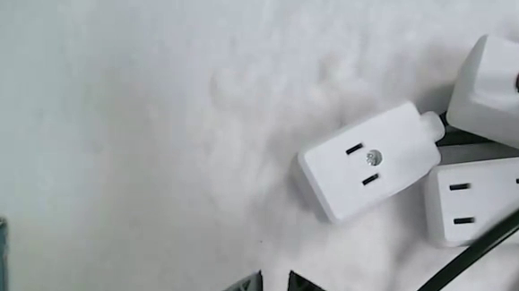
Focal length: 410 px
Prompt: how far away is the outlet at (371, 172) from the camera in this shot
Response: About 124mm

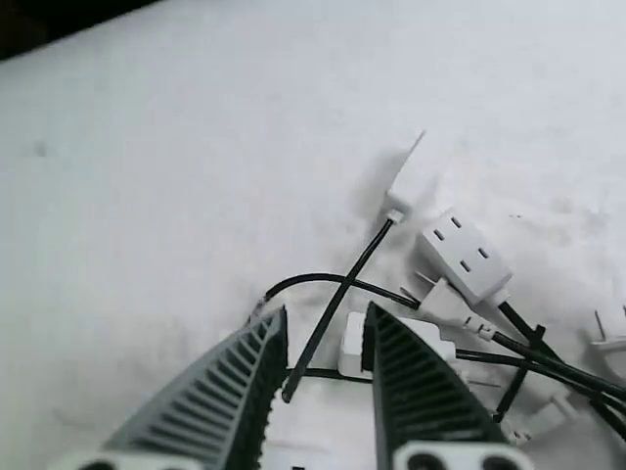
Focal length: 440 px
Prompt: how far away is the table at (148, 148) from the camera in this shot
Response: About 268mm

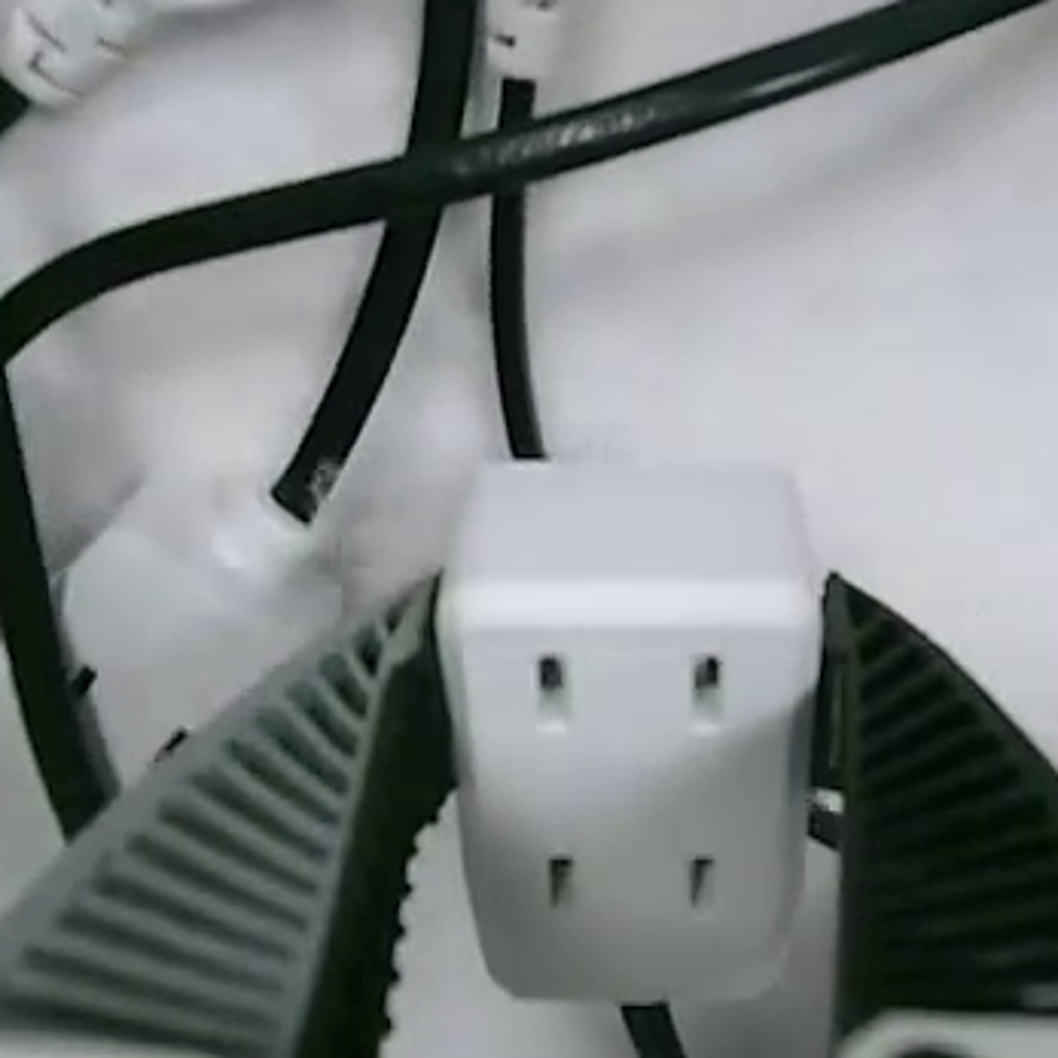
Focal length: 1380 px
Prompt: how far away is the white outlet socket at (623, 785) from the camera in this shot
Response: About 115mm

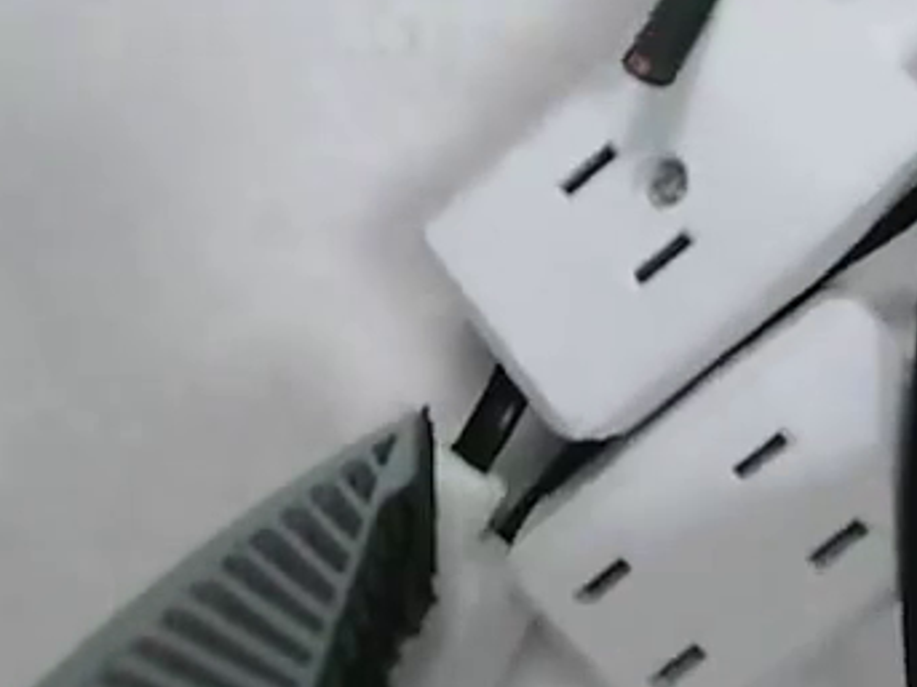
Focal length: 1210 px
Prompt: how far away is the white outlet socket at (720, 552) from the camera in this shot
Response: About 133mm

